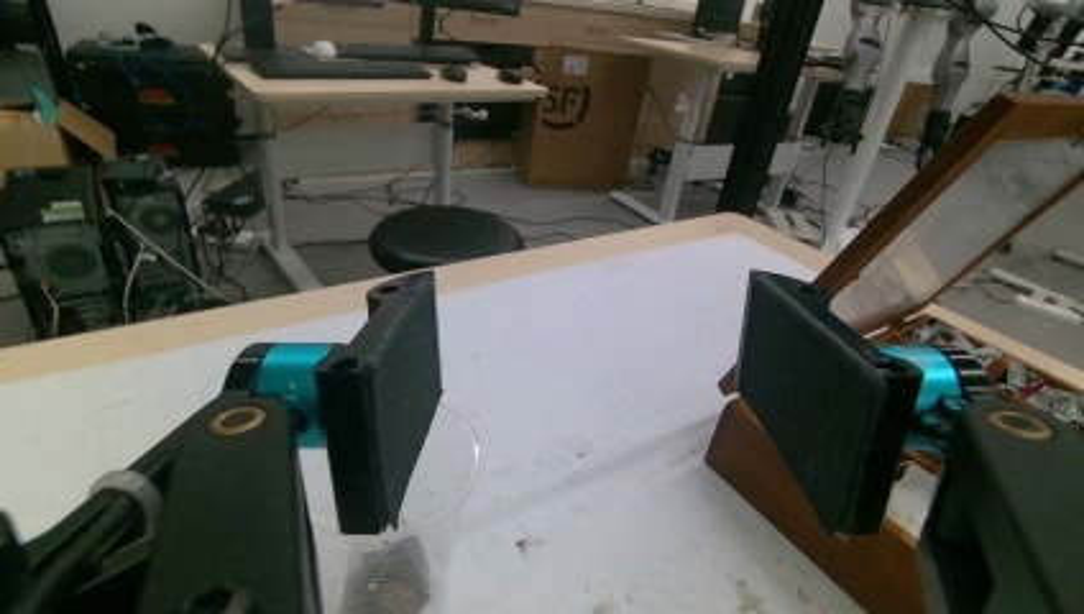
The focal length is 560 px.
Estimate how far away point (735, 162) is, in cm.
153.0
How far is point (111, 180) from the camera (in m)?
1.376
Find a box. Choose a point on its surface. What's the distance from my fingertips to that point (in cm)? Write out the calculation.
Where the fingertips would meet: at (591, 316), depth ~ 11.2 cm
Box: at (576, 129), depth ~ 258.7 cm
Ahead = object depth - fingertip depth = 258.7 - 11.2 = 247.5 cm
Right of the fingertips ~ 14.9 cm
Down from the fingertips ~ -83.0 cm
Total distance = sqrt(ahead**2 + right**2 + down**2) = sqrt(247.5**2 + 14.9**2 + (-83.0)**2) = 261.5 cm
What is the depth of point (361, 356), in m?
0.077
